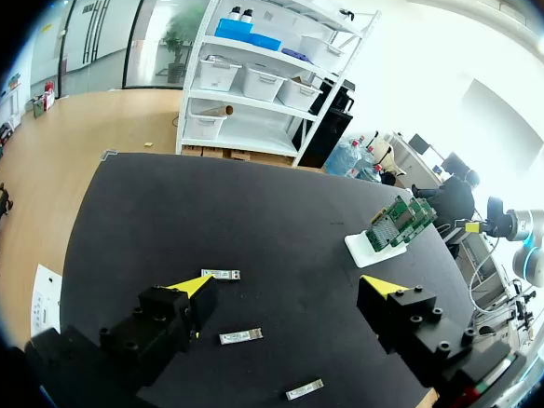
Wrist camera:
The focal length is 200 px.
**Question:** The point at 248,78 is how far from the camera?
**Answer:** about 1.185 meters

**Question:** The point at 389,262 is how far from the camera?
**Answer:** about 0.408 meters

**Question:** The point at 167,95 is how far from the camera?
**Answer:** about 2.172 meters

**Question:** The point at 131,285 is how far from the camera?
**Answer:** about 0.192 meters

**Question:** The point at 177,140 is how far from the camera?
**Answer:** about 1.351 meters

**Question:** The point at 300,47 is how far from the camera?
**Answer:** about 1.310 meters

